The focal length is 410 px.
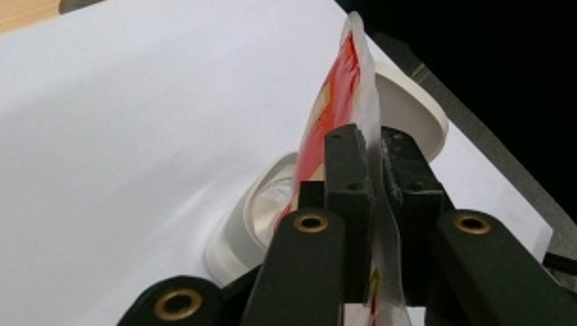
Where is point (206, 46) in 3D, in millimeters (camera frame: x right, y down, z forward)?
(-78, -113, 400)

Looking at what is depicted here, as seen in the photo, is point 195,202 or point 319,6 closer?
point 195,202

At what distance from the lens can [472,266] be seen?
6.1 cm

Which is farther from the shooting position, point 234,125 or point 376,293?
point 234,125

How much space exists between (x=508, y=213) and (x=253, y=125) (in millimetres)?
317

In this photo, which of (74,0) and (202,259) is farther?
(74,0)

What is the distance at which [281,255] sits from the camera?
0.067 m

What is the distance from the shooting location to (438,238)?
0.071 meters

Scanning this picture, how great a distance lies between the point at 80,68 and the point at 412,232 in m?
0.338

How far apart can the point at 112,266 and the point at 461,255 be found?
277 millimetres

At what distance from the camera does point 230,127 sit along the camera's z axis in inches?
14.71

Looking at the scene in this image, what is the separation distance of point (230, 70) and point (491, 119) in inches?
37.91

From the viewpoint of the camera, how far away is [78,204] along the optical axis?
0.301 m

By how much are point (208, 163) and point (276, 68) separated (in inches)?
5.18

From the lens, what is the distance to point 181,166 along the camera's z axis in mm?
341

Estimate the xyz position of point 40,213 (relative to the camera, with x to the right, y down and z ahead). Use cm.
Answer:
(-16.5, 3.4, 28.9)

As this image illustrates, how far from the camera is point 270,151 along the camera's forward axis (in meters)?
0.379

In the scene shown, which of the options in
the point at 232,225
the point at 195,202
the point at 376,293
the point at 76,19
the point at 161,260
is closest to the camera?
the point at 376,293

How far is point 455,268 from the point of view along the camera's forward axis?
0.064 meters

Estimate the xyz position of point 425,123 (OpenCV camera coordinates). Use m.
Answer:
(0.076, -0.022, 0.223)

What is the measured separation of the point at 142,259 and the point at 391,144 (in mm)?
250

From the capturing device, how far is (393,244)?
0.272 feet

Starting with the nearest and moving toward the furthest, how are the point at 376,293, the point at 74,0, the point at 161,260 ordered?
the point at 376,293 < the point at 161,260 < the point at 74,0
